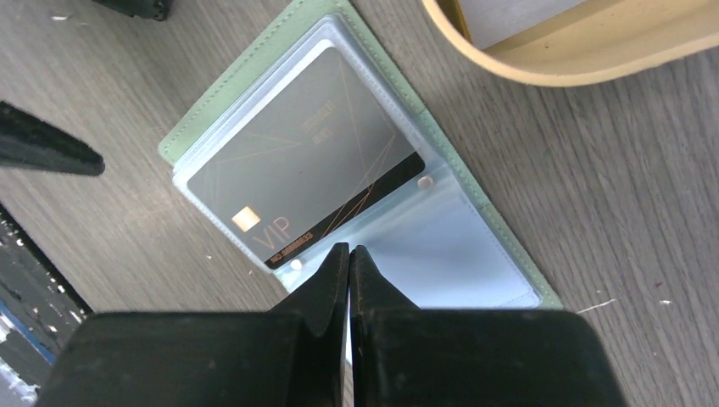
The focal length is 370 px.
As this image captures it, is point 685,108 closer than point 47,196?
Yes

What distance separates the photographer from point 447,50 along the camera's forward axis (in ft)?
0.413

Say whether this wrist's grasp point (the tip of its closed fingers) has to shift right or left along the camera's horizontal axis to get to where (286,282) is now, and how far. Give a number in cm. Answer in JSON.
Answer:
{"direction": "left", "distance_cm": 2.9}

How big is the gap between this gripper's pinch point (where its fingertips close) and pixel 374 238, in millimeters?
12

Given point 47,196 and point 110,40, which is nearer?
point 110,40

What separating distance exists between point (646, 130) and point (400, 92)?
8.4 cm

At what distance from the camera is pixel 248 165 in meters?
0.144

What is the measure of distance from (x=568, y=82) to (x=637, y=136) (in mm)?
61

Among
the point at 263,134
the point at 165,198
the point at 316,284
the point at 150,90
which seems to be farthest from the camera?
the point at 165,198

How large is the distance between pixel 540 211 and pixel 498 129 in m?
0.037

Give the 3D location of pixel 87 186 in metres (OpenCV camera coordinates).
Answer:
(-0.139, -0.011, 0.189)

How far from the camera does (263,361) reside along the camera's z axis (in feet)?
0.103

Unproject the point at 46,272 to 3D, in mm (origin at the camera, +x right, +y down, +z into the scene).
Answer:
(-192, 40, 225)

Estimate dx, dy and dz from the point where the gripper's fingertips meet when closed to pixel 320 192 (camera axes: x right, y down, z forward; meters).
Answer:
(-0.010, -0.024, -0.006)

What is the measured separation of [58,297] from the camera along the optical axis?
0.761 feet

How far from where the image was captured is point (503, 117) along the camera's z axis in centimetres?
13.0

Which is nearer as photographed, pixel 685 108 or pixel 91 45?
pixel 685 108

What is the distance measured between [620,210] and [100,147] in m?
0.228

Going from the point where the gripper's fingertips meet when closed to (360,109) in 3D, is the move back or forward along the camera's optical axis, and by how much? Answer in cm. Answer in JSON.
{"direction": "back", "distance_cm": 2.1}

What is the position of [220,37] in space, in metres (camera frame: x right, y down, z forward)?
(-0.053, -0.067, 0.142)

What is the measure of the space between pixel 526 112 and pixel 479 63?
0.171 ft

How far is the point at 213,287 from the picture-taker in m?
0.197

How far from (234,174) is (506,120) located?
105 millimetres

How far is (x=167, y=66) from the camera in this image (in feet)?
0.499

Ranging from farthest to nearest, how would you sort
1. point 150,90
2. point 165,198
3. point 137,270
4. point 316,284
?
point 137,270 > point 165,198 > point 150,90 > point 316,284

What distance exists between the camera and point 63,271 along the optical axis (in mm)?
222

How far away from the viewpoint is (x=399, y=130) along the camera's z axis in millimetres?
130
